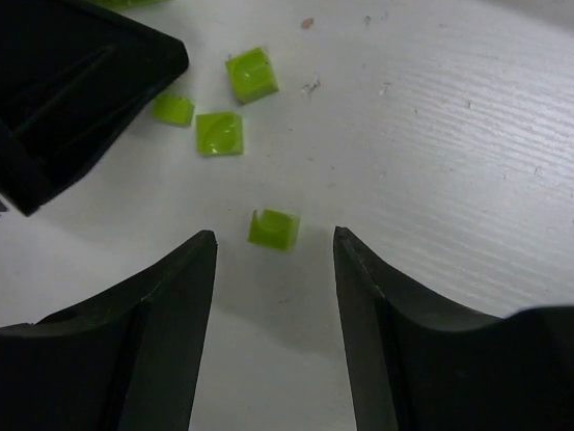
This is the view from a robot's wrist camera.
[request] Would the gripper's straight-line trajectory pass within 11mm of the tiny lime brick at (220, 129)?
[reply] No.
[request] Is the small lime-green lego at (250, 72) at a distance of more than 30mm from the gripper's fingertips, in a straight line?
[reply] Yes.
